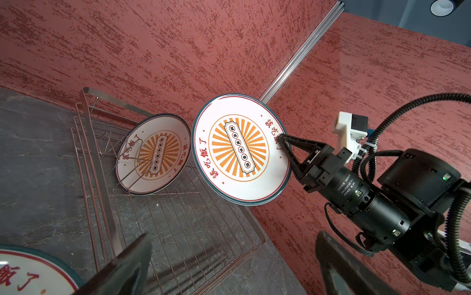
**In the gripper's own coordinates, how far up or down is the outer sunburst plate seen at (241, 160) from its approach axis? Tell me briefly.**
It's 52mm down.

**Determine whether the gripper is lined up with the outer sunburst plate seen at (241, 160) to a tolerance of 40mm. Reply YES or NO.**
NO

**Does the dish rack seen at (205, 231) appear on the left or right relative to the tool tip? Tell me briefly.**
It's left for the dish rack.

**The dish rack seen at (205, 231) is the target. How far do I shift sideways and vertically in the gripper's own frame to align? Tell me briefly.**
Shift 71mm left and 295mm down.

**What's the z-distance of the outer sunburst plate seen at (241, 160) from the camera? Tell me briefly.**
Maybe 271mm.

